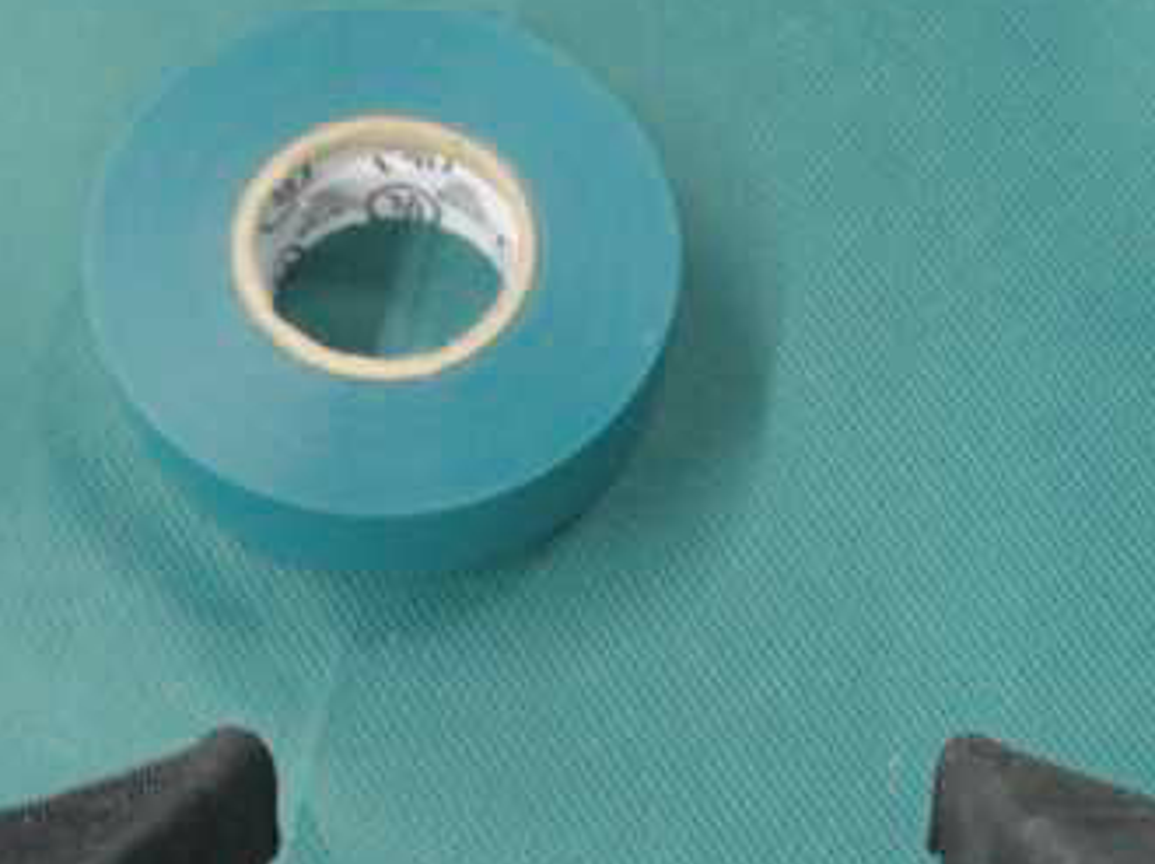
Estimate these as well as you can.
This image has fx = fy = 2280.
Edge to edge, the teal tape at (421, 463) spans 7.0 cm.
